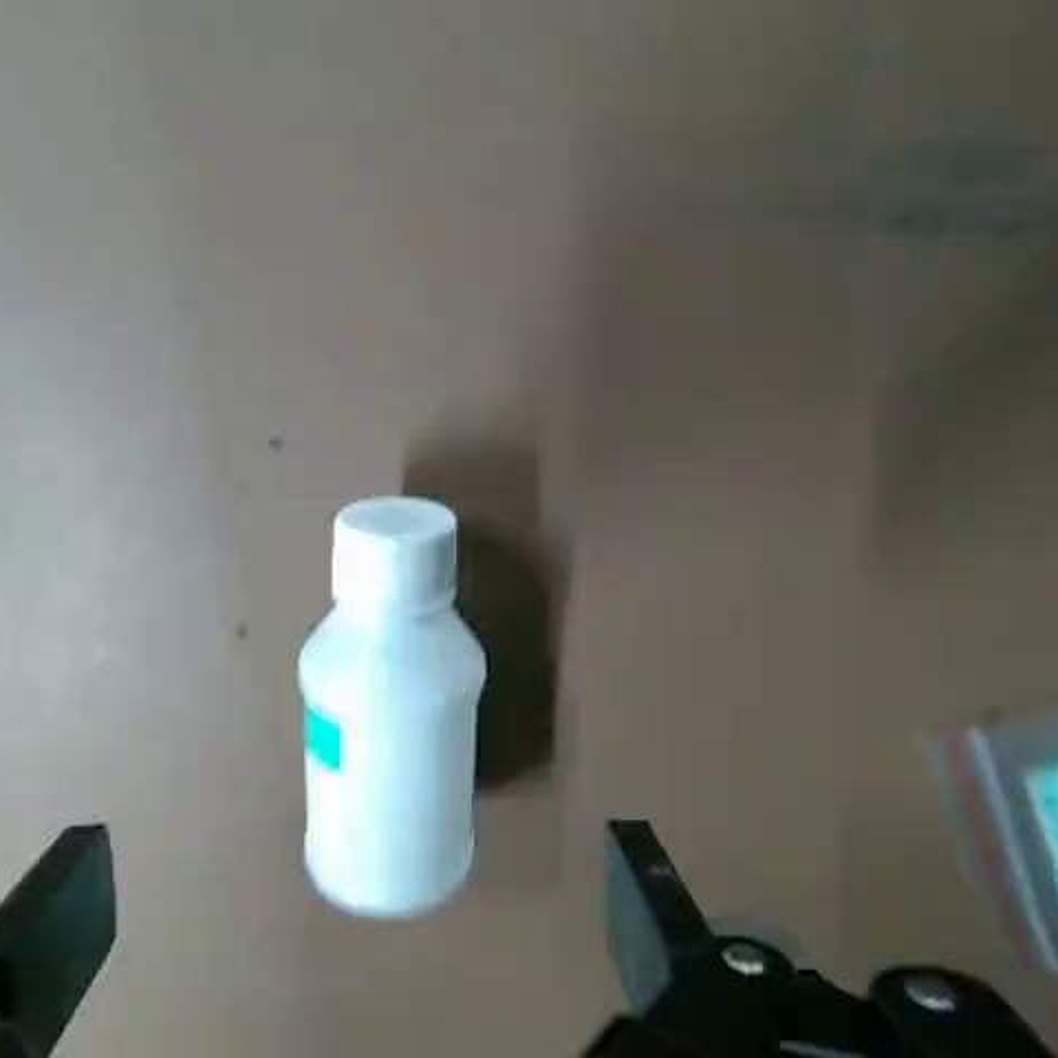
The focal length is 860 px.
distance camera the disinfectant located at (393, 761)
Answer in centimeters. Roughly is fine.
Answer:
20 cm
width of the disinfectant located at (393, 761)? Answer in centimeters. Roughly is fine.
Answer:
4 cm
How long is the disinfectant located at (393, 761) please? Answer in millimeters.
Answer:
105 mm
